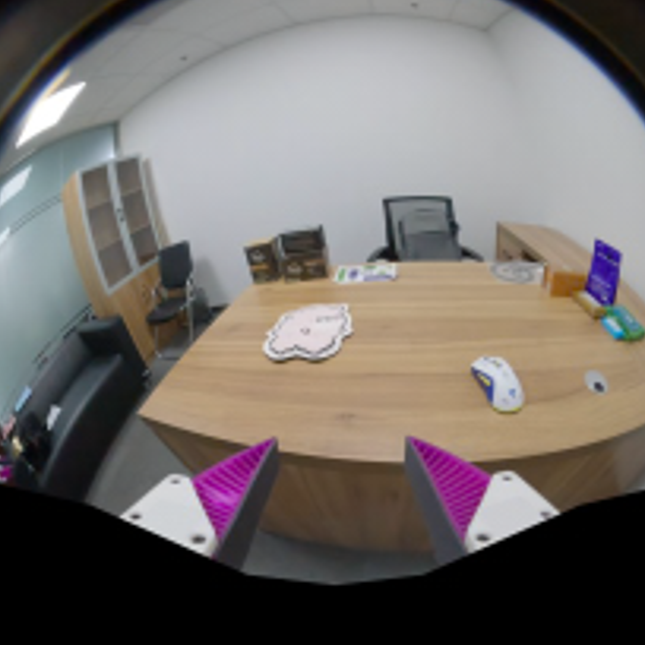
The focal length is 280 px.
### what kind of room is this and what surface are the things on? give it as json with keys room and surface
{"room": "office", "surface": "wooden desk"}

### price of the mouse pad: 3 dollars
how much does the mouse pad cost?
the mouse pad costs 3 dollars.

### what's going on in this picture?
a two-jawed gripper with magenta ridged pads is facing a wooden desk in an office, with a mouse, a pale flat mat-like piece and some small boxes on it, and chairs, a dark sofa and a cabinet around the room.

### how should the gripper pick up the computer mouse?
close the jaws gently around its two long sides and lift it straight up without pressing the buttons.

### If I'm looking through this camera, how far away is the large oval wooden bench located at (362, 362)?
0.52 m

